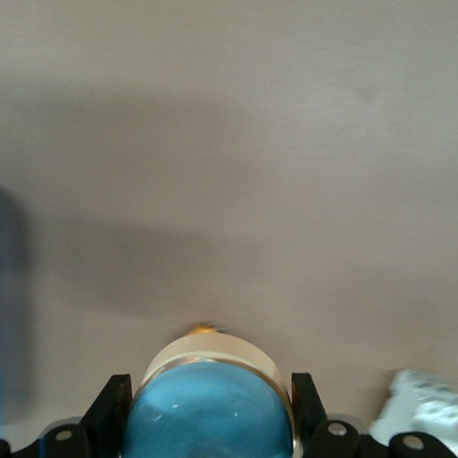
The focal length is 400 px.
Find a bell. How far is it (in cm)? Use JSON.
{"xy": [204, 418], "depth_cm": 12.0}
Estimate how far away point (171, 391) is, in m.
0.13
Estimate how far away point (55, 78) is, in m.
0.26
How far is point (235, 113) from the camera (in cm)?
26.8
